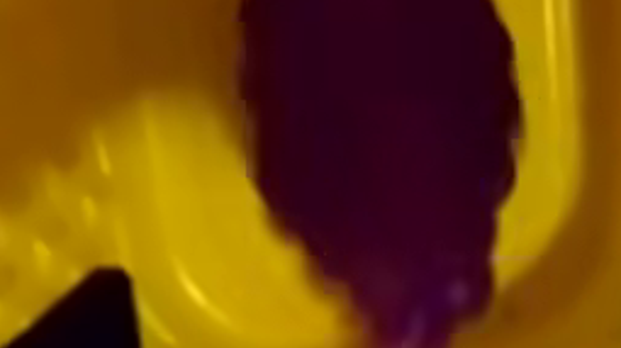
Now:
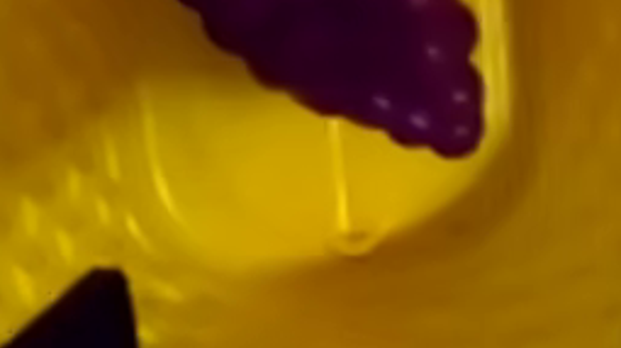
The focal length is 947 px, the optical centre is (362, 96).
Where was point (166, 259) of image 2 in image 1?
out of view
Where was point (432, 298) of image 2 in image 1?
out of view
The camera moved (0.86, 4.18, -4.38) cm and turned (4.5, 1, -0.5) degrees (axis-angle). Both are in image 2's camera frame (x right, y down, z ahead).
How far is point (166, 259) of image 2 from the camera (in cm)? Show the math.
In image 1: out of view, so can't triangulate
Depth by eye ≈ 30.6 cm
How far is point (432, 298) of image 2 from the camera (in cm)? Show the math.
In image 1: out of view, so can't triangulate
Depth by eye ≈ 29.8 cm
